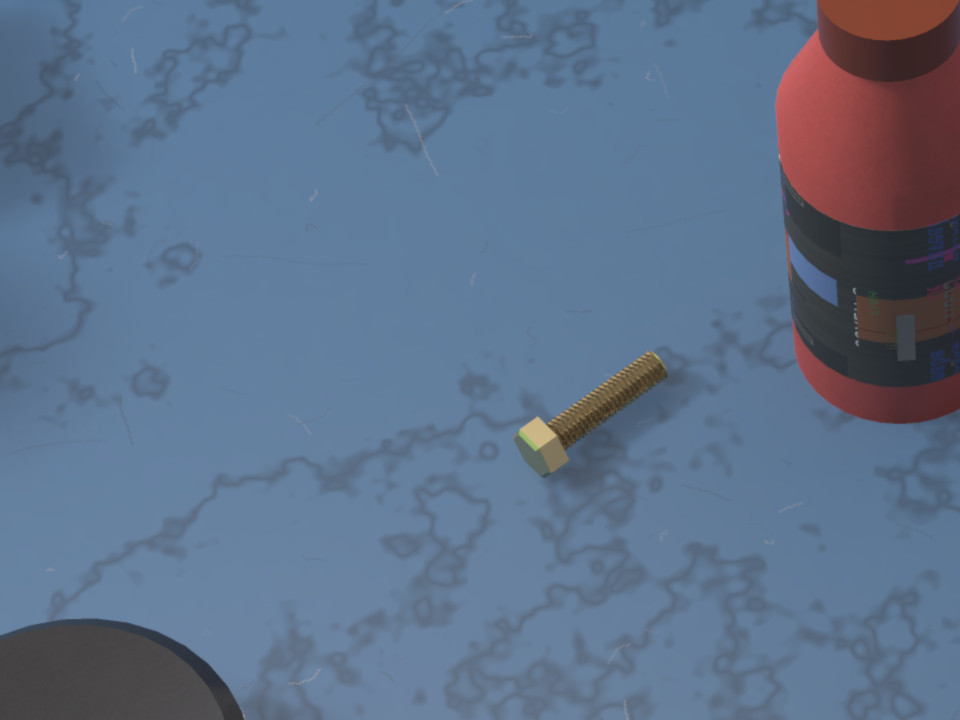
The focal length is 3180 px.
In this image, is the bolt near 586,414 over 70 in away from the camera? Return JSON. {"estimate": false}
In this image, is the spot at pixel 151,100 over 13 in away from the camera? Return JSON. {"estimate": true}
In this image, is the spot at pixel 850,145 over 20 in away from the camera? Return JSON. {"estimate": true}
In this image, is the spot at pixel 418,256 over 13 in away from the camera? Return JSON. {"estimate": true}
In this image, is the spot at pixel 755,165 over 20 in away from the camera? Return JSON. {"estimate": true}
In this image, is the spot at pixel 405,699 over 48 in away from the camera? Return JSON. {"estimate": false}
